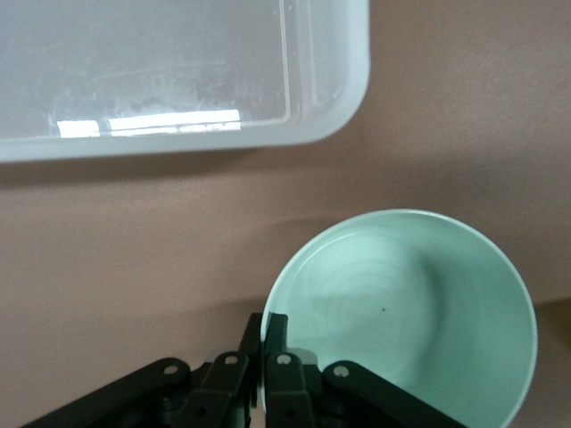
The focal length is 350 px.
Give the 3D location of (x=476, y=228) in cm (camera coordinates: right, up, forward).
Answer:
(9.7, -0.6, 17.7)

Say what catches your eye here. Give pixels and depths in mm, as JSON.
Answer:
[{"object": "bowl", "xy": [419, 312], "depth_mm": 189}]

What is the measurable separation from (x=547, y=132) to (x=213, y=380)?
0.188 metres

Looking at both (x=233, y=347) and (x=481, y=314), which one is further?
(x=233, y=347)

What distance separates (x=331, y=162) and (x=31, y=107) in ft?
0.493

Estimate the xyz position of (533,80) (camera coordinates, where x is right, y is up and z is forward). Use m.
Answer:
(0.118, 0.066, 0.165)

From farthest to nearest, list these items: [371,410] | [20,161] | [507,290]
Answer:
[20,161] → [507,290] → [371,410]

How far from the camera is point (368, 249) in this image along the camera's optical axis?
0.598 feet

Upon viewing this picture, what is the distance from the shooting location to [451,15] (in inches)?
6.32

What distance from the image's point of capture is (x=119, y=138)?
0.086 metres

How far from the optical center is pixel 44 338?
0.612ft

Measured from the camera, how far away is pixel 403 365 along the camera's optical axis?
192 millimetres

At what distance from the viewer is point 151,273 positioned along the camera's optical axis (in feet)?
0.593

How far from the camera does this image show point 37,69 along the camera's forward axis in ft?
0.543

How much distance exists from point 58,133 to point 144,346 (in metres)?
0.119

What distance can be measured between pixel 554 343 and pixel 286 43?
21.2 cm

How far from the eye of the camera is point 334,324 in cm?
19.0

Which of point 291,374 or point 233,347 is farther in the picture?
point 233,347
